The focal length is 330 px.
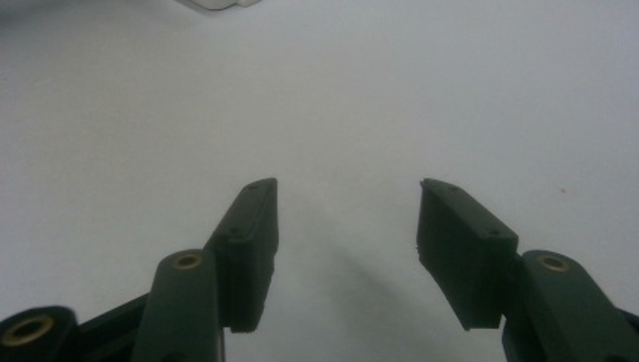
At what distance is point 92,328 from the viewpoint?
60 millimetres

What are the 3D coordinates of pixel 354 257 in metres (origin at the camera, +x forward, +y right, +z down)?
(0.143, 0.016, 0.033)

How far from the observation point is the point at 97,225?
0.150 metres

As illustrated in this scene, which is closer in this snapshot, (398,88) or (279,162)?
(279,162)

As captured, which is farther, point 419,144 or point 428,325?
point 419,144

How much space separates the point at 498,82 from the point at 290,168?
155 mm

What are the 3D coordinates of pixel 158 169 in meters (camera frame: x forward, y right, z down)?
(0.169, -0.083, -0.006)

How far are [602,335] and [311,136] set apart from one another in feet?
0.496

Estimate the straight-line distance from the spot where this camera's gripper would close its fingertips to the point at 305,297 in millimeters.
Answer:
48

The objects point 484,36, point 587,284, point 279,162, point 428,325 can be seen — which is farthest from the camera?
point 484,36

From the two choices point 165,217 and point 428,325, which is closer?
point 428,325

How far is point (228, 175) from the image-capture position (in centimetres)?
16.8

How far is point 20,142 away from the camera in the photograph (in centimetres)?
17.8

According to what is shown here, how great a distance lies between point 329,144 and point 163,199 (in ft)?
0.294

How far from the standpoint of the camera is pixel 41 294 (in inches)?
5.17

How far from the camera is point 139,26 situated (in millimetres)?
248

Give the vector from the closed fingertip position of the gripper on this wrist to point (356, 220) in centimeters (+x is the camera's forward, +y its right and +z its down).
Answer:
(4.1, 0.9, 1.2)

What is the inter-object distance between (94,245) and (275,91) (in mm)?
128

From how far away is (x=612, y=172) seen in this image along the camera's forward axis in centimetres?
17.4

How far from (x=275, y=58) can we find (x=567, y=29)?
9.21 inches

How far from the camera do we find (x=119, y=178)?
0.542 feet

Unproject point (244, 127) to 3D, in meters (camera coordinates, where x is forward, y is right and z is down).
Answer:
(0.188, -0.042, -0.031)

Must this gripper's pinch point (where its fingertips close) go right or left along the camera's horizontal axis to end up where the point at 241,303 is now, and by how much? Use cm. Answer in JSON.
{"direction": "left", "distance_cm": 2.6}

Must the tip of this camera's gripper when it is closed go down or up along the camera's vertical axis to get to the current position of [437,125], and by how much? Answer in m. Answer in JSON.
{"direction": "up", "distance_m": 0.039}

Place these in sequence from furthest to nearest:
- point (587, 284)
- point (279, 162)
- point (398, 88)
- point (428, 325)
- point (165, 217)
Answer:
point (398, 88) > point (279, 162) > point (165, 217) > point (428, 325) > point (587, 284)

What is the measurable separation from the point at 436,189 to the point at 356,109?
0.116m

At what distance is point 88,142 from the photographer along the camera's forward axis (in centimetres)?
17.9
